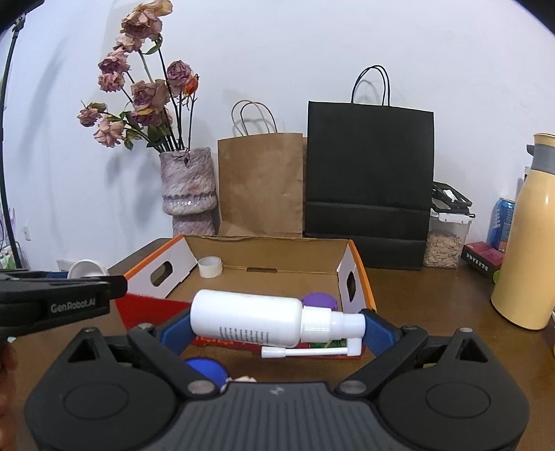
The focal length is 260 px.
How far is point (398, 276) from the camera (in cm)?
46.3
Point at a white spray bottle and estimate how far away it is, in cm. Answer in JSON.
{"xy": [250, 317], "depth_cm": 11.9}
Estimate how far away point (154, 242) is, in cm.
67.0
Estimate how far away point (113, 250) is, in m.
0.81
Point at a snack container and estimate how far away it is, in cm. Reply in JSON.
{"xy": [447, 239], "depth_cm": 46.3}
